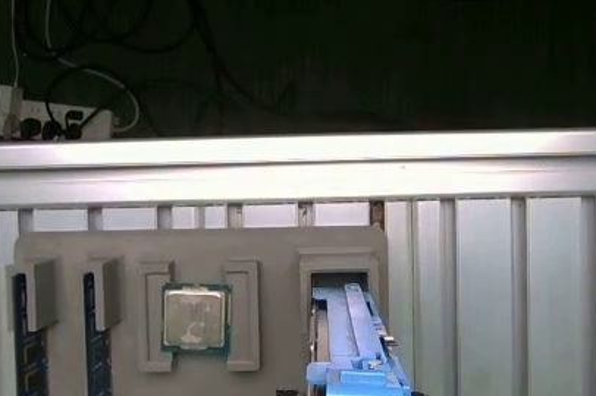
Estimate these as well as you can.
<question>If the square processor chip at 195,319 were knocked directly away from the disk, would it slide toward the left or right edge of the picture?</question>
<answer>Left</answer>
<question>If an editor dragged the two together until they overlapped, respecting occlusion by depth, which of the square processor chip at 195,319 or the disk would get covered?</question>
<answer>The square processor chip</answer>
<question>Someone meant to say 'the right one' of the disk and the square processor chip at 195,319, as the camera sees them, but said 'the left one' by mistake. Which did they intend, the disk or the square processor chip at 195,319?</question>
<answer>The disk</answer>
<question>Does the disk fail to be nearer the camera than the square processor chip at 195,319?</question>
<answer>No</answer>
